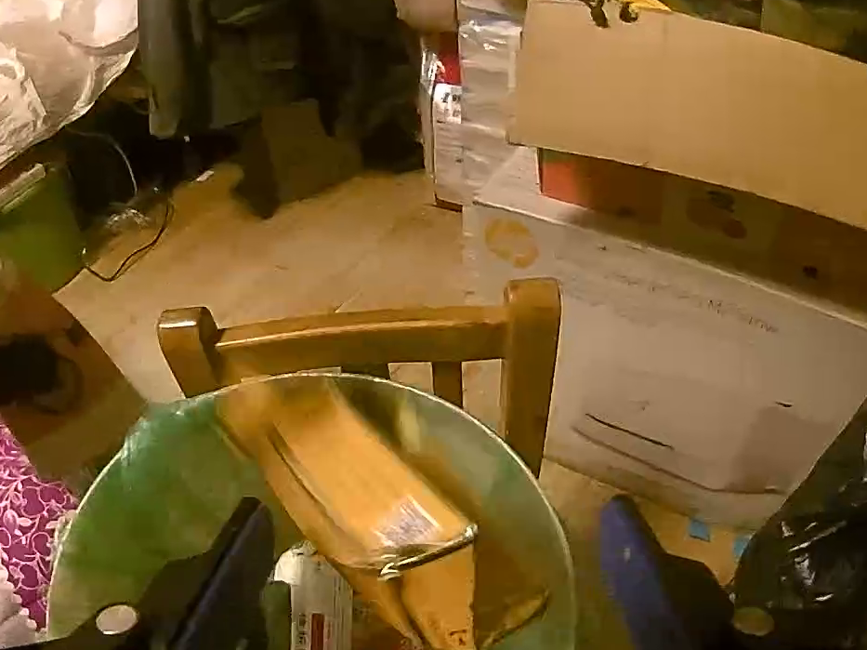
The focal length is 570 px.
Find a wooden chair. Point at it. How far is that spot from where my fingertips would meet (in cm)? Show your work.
Where the fingertips would meet: pixel (441, 514), depth ≈ 12.9 cm
Wooden chair: pixel (363, 332), depth ≈ 34.6 cm
Forward = object depth − fingertip depth = 34.6 − 12.9 = 21.7 cm
Right of the fingertips ≈ -4.5 cm
Down from the fingertips ≈ -5.1 cm
Distance = √(forward² + right² + down²) = √(21.7² + (-4.5)² + (-5.1)²) = 22.7 cm
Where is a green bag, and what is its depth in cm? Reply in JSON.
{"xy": [524, 511], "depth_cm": 25.7}
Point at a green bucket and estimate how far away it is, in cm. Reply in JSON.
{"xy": [33, 230], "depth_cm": 113.7}
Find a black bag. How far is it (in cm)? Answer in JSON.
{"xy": [847, 513], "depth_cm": 46.0}
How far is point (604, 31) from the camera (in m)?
0.39
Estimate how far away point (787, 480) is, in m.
0.63
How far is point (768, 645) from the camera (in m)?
0.07
